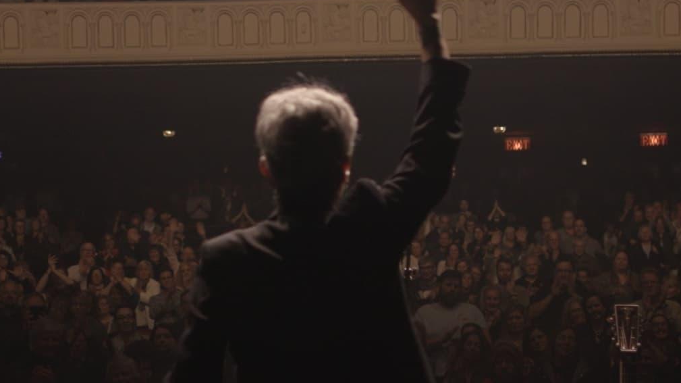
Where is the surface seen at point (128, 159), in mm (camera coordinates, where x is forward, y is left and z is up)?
(12397, 2172, 327)

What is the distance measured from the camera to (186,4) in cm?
1101

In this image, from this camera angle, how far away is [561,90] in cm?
1212

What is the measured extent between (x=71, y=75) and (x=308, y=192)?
9703 mm

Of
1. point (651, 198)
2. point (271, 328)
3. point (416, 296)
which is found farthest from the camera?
point (651, 198)

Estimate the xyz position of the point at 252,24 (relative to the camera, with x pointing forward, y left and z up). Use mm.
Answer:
(11092, 805, 1515)

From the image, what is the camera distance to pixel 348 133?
1856 mm

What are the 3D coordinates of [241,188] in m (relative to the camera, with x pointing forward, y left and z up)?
(11.17, 0.91, 0.03)

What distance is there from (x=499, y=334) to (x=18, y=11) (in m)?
5.29

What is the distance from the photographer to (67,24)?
1093 cm

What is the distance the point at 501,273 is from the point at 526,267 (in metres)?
0.19

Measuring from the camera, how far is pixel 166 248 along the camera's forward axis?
9816 millimetres

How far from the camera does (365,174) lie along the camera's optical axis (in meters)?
11.9

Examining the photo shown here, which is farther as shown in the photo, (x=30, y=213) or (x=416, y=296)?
(x=30, y=213)

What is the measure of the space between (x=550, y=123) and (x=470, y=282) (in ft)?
14.4

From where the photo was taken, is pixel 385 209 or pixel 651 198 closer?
pixel 385 209

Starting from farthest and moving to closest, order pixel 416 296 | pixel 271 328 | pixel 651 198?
pixel 651 198 → pixel 416 296 → pixel 271 328

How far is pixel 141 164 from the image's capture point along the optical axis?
40.4ft

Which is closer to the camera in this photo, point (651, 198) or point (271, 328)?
point (271, 328)

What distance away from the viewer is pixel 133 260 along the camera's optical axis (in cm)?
957

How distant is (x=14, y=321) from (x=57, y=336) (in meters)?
0.34

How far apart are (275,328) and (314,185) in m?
0.22

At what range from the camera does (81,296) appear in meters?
8.90
